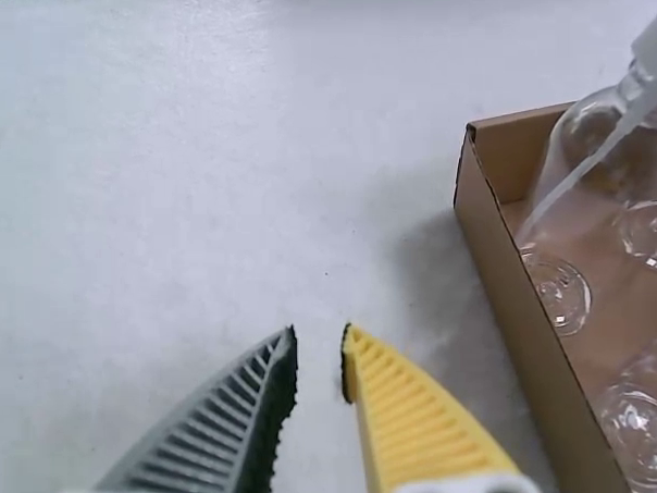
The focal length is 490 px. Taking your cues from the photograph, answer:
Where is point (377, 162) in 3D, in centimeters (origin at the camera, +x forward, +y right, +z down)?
(24.6, 2.5, -4.2)

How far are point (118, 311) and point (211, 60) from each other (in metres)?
0.17

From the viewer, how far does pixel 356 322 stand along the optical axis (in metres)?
0.20

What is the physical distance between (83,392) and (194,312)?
5.1 cm

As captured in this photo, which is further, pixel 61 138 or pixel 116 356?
pixel 61 138

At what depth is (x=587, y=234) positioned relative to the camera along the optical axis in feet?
0.68

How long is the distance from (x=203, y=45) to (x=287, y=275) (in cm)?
17.8

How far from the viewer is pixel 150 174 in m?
0.25

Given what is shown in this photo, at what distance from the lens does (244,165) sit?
252mm

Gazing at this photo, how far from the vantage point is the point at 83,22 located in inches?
13.17

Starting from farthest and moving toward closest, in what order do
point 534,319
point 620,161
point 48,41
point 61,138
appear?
point 48,41 > point 61,138 > point 534,319 > point 620,161

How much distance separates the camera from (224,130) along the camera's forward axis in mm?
267

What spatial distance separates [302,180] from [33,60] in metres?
0.21

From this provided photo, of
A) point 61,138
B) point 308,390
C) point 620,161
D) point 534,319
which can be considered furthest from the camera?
point 61,138

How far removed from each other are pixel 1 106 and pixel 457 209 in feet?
0.89

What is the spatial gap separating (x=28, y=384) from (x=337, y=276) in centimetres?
13.2

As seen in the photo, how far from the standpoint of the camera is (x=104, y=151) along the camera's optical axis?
265 mm

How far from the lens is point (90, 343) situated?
8.05 inches

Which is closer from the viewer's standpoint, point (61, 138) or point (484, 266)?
point (484, 266)

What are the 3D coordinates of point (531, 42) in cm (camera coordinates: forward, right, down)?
(28.6, 11.7, -11.8)

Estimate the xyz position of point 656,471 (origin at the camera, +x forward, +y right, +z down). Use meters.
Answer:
(0.162, 0.109, 0.075)

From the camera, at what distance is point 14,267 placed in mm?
228

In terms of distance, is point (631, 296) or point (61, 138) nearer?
point (631, 296)
